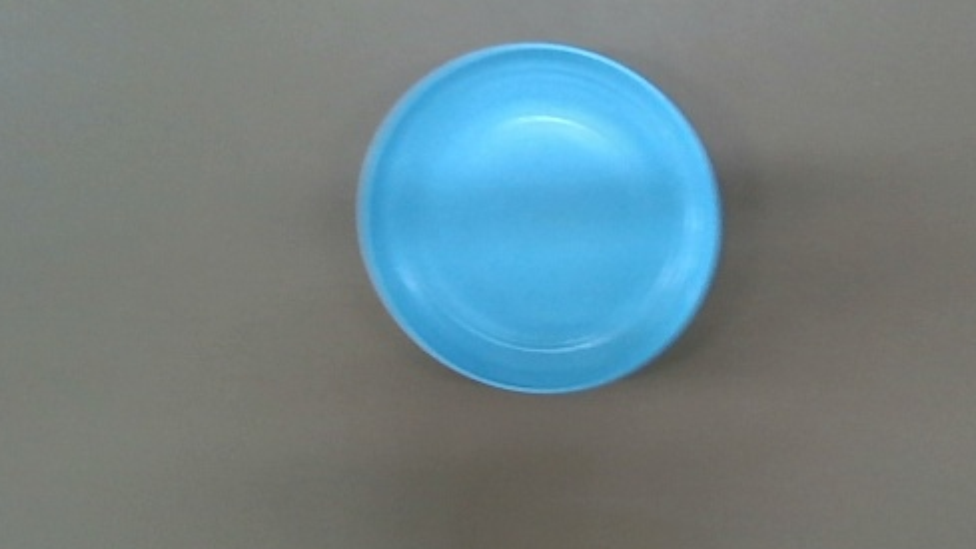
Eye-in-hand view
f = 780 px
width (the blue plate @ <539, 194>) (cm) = 19.7
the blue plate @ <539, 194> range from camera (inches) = 17.3
